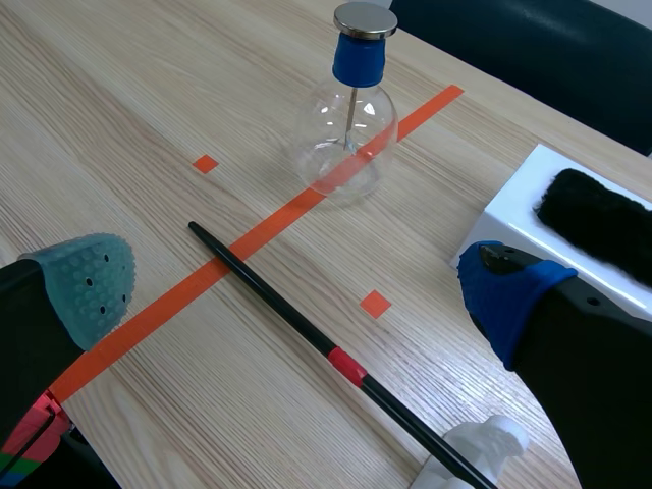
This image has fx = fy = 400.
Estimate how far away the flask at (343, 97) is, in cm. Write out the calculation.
Real span ≈ 7.3 cm
Opposite edges: (312, 91), (395, 109)
Span in pixels = √((395 - 312)² + (109 - 91)²) = 85 px
Distance = focal length · real span / span in pixels = 400 · 7.3 / 85 = 34.4 cm
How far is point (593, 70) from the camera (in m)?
0.543
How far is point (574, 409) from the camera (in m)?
0.074
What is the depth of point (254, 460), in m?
0.253
